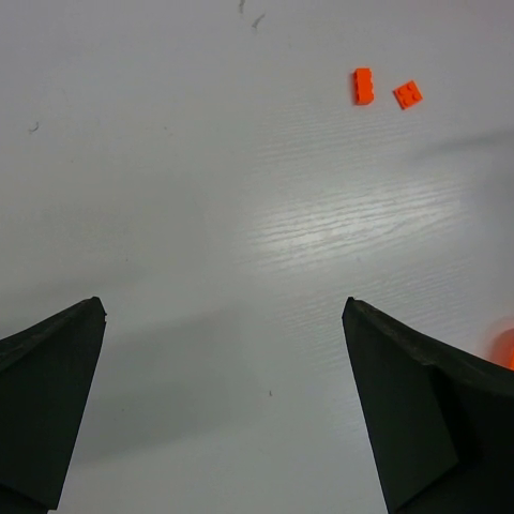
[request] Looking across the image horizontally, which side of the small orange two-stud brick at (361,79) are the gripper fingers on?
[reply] left
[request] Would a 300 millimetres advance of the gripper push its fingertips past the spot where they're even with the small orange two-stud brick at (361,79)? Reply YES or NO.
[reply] YES
